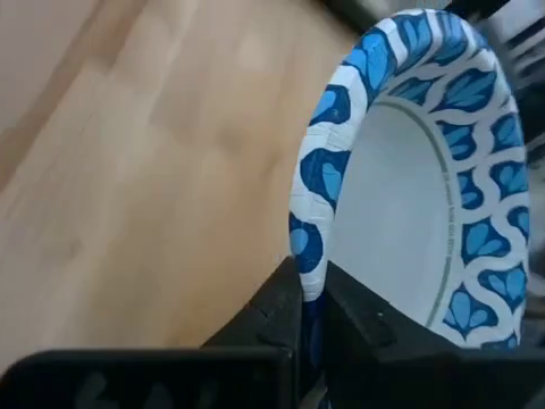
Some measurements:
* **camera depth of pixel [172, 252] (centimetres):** 17.8
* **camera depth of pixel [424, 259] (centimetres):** 16.8
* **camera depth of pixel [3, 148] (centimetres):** 15.2
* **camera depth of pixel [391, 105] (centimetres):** 14.9
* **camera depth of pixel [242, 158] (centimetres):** 23.0
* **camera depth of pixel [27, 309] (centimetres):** 13.5
